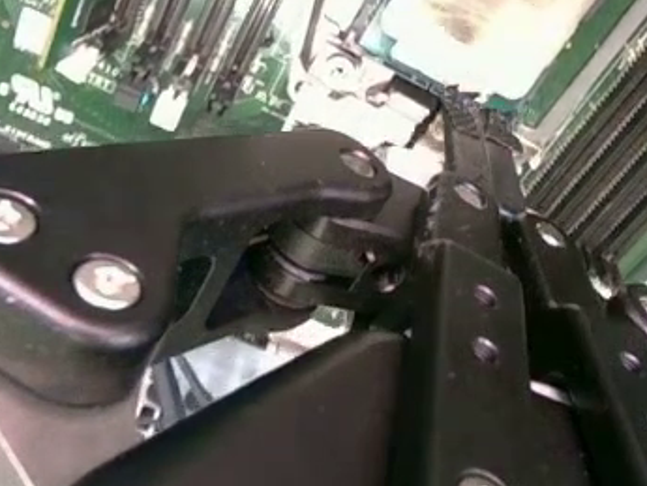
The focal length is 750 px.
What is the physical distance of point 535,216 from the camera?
5.15 inches

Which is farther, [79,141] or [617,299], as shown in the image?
[79,141]

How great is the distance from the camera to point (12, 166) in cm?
8.0

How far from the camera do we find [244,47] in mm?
194

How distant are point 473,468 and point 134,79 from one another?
5.91 inches

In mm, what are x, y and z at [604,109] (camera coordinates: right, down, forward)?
(76, -36, 192)

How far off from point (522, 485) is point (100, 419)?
39 millimetres

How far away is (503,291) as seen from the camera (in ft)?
0.313

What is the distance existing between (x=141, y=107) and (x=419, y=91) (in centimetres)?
7.2

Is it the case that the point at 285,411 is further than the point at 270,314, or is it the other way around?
the point at 270,314

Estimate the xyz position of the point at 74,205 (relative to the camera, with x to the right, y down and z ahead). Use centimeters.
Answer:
(-2.5, -0.4, 7.9)

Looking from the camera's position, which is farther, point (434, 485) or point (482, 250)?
point (482, 250)

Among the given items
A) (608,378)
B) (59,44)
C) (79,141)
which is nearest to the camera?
(608,378)

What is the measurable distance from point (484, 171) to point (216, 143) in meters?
0.058

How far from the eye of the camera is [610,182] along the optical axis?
20.7cm

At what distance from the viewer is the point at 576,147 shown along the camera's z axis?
20.1cm

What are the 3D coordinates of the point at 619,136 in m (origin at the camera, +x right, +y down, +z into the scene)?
(0.082, -0.030, 0.198)

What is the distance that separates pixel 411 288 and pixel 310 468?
0.117 feet

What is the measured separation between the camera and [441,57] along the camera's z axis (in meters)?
0.183

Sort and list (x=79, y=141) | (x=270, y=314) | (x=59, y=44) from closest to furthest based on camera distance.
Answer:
(x=270, y=314), (x=59, y=44), (x=79, y=141)

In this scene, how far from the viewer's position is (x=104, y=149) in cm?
8.9

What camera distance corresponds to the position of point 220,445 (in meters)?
0.066
